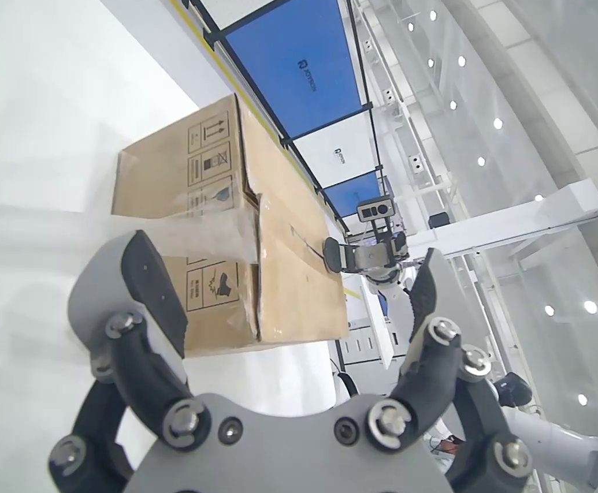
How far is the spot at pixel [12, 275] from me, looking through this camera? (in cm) 18.9
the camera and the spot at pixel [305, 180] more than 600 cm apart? No
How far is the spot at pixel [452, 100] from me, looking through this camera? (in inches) 234.9
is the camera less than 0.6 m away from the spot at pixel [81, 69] Yes
